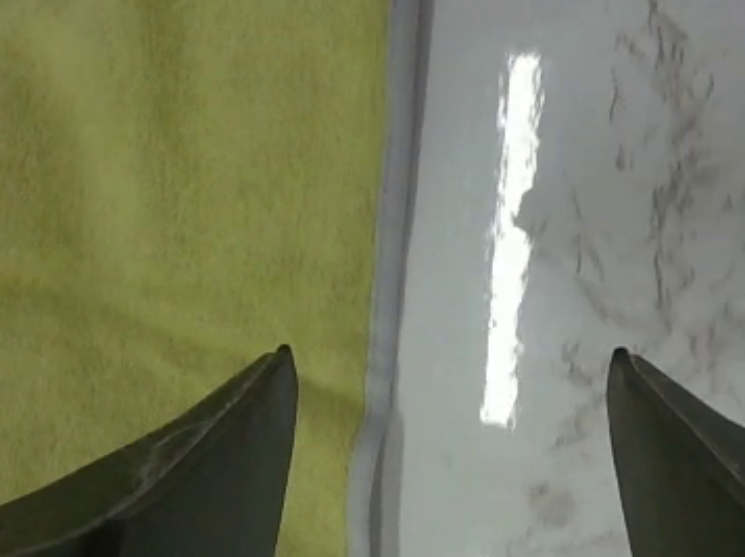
Operator: How much does the wrist need to advance for the fingertips to be even with the yellow towel @ (117, 78)? [centimeters]
Robot: 10.2 centimetres.
Operator: What lateral offset do the fingertips have to make up to be aligned with the yellow towel @ (117, 78)? [centimeters]
Robot: Left 9.1 centimetres.
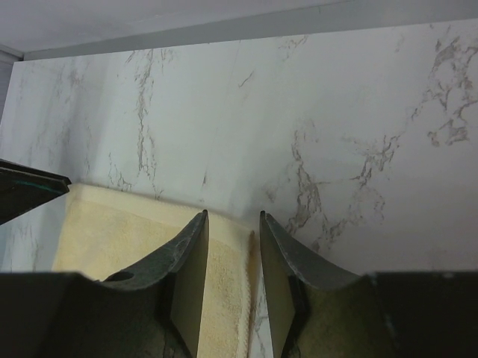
Operator: How much does the wrist need to advance for the fingertips to be even with the yellow towel @ (113, 227)? [centimeters]
Robot: 5.0 centimetres.
Operator: What lateral offset do the fingertips have to make up to be aligned with the yellow towel @ (113, 227)? [centimeters]
Robot: Left 10.4 centimetres.
